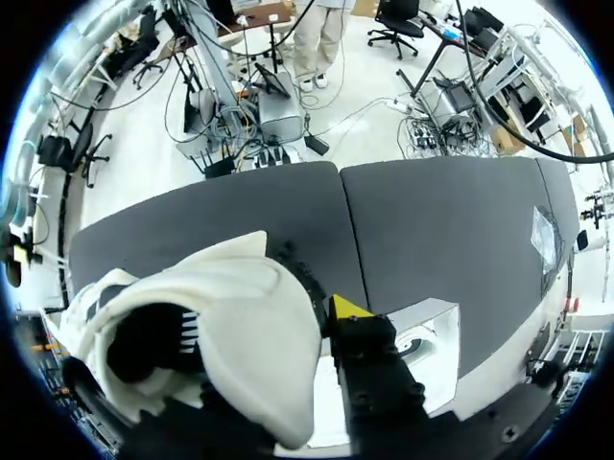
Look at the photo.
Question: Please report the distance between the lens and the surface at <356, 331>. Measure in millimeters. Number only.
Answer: 76

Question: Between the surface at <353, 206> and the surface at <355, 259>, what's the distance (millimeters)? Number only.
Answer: 114

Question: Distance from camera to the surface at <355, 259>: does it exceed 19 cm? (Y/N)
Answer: Y.

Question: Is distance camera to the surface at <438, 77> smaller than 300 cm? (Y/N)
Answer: Y.

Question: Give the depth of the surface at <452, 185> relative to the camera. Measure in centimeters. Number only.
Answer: 45.6

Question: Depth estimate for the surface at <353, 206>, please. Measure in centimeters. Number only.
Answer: 43.5

